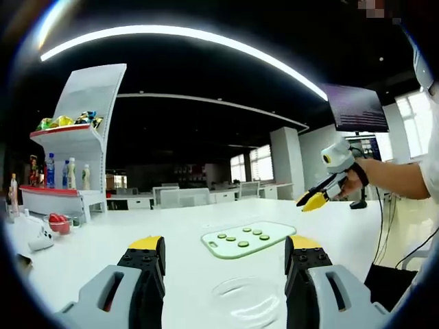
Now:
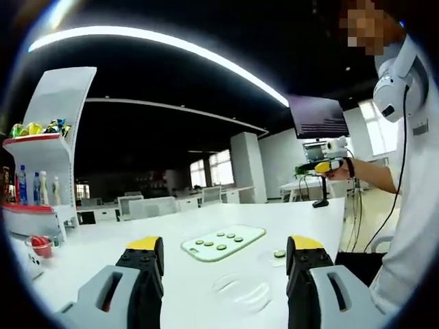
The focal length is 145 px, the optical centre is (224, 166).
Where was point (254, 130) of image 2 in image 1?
[294, 125]
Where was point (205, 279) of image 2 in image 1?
[213, 278]
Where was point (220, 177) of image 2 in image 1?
[260, 173]
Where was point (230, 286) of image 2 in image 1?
[237, 291]
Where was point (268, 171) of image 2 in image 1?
[308, 168]
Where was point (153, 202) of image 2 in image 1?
[188, 194]
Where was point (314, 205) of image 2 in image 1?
[351, 206]
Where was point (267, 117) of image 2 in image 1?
[307, 111]
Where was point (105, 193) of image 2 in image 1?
[142, 184]
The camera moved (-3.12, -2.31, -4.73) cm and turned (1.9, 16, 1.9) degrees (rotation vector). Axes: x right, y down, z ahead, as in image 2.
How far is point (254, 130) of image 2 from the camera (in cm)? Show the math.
Match in image 1: (294, 125)
Lens distortion: too large to triangulate
Depth ≈ 508.3 cm
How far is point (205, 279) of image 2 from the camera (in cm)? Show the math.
Match in image 1: (213, 278)
Lens distortion: too large to triangulate
Depth ≈ 24.3 cm
